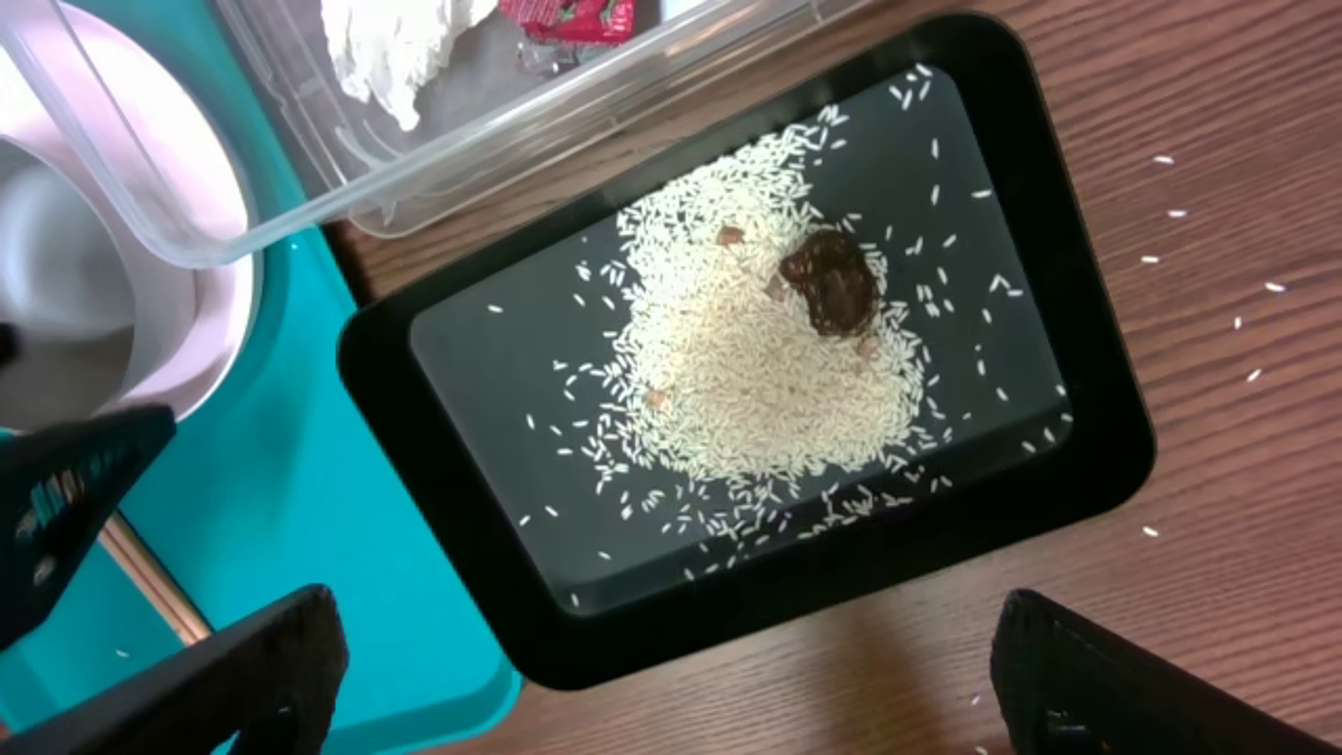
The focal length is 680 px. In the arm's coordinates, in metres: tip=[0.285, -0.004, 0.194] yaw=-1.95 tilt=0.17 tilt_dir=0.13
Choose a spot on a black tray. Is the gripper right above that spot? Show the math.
Black tray: pixel (445, 363)
Where the gripper would land: (707, 328)
Error right in the image ≈ -0.116 m
Error up in the image ≈ -0.019 m
Image right, in the arm's axes = (cos(yaw), sin(yaw)) = (cos(-1.95), sin(-1.95)) = (-0.370, -0.929)
Image up, in the arm's axes = (-sin(yaw), cos(yaw)) = (0.929, -0.370)
Move = error right × image right + error up × image up = -0.116 × (-0.370, -0.929) + (-0.019) × (0.929, -0.370) = (0.025, 0.115) m
New position = tip + move = (0.285, -0.004) + (0.025, 0.115) = (0.310, 0.111) m
Length of the move = √(0.025² + 0.115²) = 0.118 m
Lined up (within 0.02 m)? 0.118 ≥ 0.02, so no
